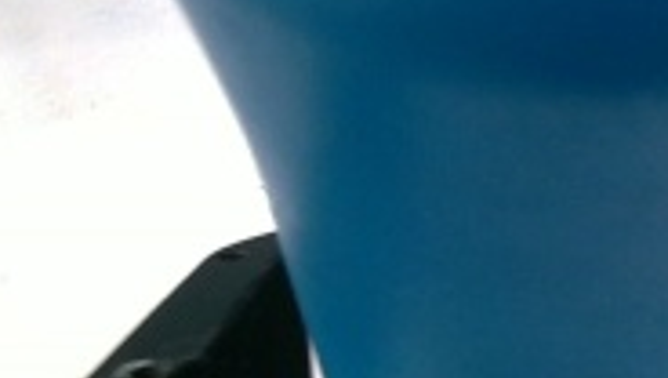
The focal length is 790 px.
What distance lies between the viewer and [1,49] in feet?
1.176

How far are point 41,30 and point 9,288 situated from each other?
0.152 metres

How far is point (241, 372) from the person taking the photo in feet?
0.262

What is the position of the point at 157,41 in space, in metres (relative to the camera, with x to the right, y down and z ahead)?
(-0.068, -0.059, 0.343)

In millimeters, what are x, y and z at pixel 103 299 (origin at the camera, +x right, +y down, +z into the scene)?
(-63, 32, 238)

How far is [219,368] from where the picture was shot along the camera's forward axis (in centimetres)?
7.5

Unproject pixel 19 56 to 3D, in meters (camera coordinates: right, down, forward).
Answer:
(-0.123, -0.053, 0.353)

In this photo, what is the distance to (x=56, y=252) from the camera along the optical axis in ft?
0.845

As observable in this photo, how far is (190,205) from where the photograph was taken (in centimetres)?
26.2

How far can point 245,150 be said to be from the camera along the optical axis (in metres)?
0.278

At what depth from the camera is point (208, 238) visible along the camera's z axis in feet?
0.815

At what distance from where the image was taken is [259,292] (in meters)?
0.086

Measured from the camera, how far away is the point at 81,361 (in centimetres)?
22.3
